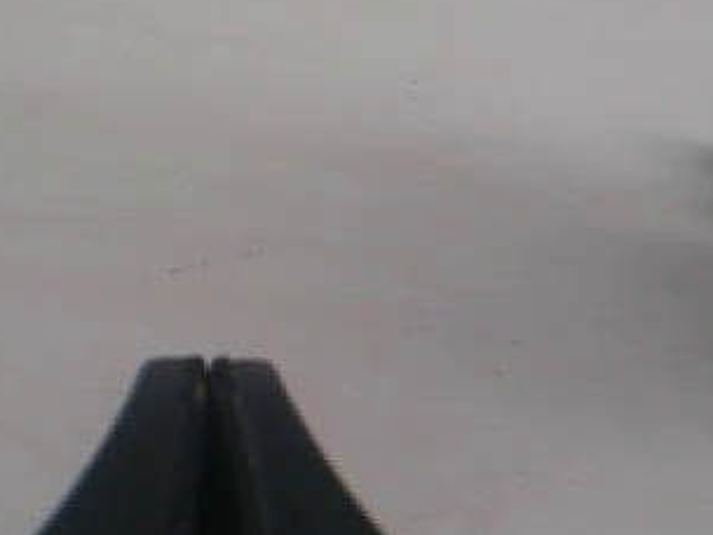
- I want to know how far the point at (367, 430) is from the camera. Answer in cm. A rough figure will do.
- 34 cm
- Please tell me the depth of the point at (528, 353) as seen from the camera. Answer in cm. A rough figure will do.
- 38 cm
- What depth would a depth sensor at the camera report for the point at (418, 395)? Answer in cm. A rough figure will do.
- 35 cm
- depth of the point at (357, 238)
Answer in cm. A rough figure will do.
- 40 cm
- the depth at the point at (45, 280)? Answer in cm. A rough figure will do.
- 36 cm
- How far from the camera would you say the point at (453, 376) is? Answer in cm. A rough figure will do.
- 36 cm
